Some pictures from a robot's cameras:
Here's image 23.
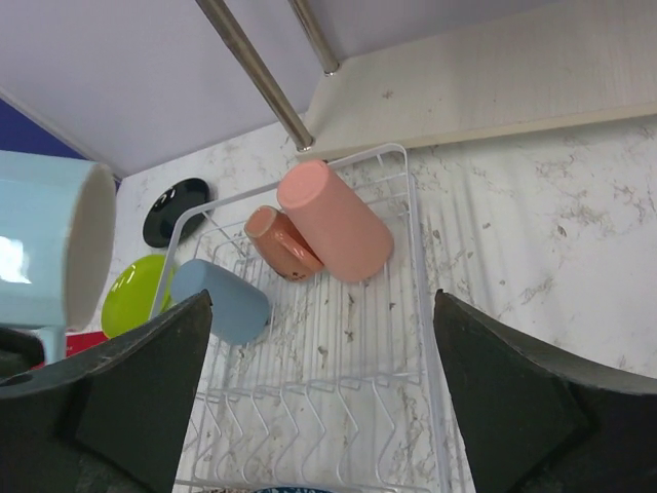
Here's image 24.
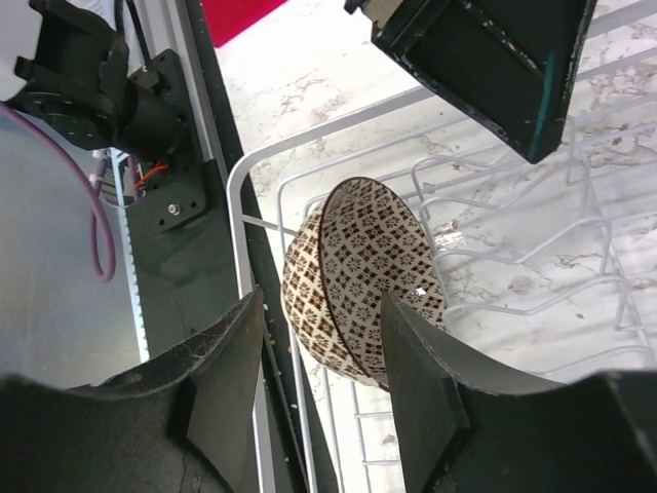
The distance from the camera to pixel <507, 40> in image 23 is 0.492 m.
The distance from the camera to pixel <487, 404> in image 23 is 0.102 m.
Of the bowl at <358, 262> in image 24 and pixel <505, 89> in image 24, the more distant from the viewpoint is the bowl at <358, 262> in image 24.
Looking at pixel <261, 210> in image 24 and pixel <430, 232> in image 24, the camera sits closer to pixel <430, 232> in image 24.
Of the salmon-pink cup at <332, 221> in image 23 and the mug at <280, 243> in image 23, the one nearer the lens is the salmon-pink cup.
